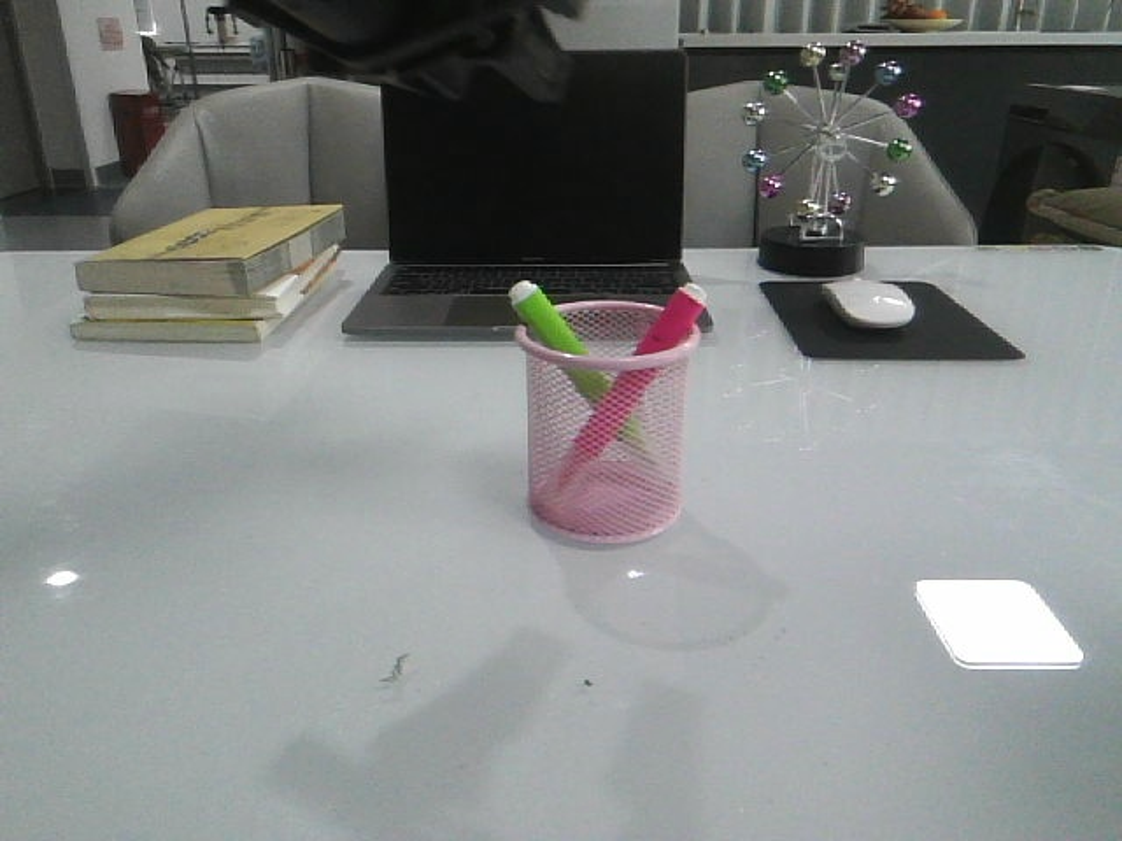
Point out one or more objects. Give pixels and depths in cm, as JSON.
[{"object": "pink highlighter pen", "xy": [663, 332], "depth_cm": 41.4}, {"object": "grey laptop computer", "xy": [563, 176], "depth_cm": 86.6}, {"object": "ferris wheel desk toy", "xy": [819, 114], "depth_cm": 112.3}, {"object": "pink mesh pen holder", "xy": [609, 438], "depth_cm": 40.1}, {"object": "middle white book", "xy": [111, 307], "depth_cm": 69.7}]
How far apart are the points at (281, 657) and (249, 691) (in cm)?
2.1
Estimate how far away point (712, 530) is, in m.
0.440
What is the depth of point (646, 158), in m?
0.859
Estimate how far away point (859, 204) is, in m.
1.088
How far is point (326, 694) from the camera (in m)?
0.336
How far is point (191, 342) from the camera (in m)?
0.695
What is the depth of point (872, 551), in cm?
42.4
